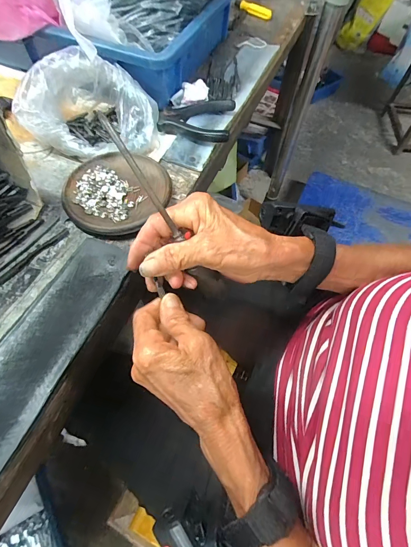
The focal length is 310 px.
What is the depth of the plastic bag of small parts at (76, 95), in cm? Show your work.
Edge pixels: (11, 105), (157, 105)
Physical size: about 17.2 cm
Apparent size = 157 - 11 = 146 px
Depth = focal length * physical size / apparent size = 310 * 17.2 / 146 = 36.5 cm
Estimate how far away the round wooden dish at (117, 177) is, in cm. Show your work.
Edge pixels: (61, 194), (172, 194)
Physical size: about 12.1 cm
Apparent size = 172 - 61 = 111 px
Depth = focal length * physical size / apparent size = 310 * 12.1 / 111 = 33.8 cm
